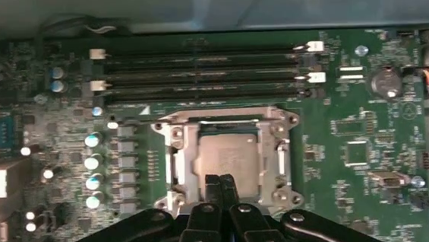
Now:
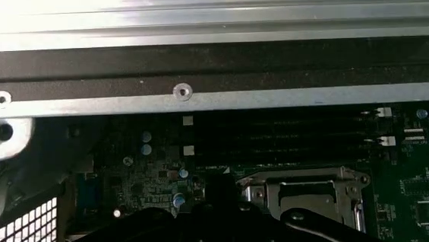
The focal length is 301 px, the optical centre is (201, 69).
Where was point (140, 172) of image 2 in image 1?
[55, 110]
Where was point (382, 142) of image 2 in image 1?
[310, 79]
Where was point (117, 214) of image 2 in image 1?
[26, 153]
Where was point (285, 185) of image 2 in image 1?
[206, 124]
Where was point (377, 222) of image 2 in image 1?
[304, 163]
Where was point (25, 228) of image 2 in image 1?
out of view
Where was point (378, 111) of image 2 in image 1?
[309, 45]
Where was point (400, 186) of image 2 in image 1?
[331, 126]
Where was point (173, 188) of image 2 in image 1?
[89, 127]
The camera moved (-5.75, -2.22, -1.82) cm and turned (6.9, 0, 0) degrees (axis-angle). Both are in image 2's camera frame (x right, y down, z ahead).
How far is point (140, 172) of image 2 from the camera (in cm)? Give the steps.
Match in image 1: (55, 110)
Lens distortion: small
With the camera's turn undone = (55, 110) rotated by (-6.9, 0, 0) degrees = (51, 148)
Parallax in x = 51 - 140 = -89 px
Pixels from centre = 51 - 201 = -150 px
Depth = (focal length * move right - pixels from centre * move ahead) / parallax = (301 * (-5.75) - (-150) * (-1.82)) / (-89) = (-1730.75 - 273) / (-89) = -2003.75 / (-89) = 22.5 cm
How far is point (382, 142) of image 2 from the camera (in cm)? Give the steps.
Match in image 1: (310, 79)
Lens distortion: small
With the camera's turn undone = (310, 79) rotated by (-6.9, 0, 0) degrees = (311, 116)
Parallax in x = 311 - 382 = -71 px
Pixels from centre = 311 - 201 = 110 px
Depth = (focal length * move right - pixels from centre * move ahead) / parallax = (301 * (-5.75) - 110 * (-1.82)) / (-71) = (-1730.75 - (-200.2)) / (-71) = -1530.55 / (-71) = 21.6 cm
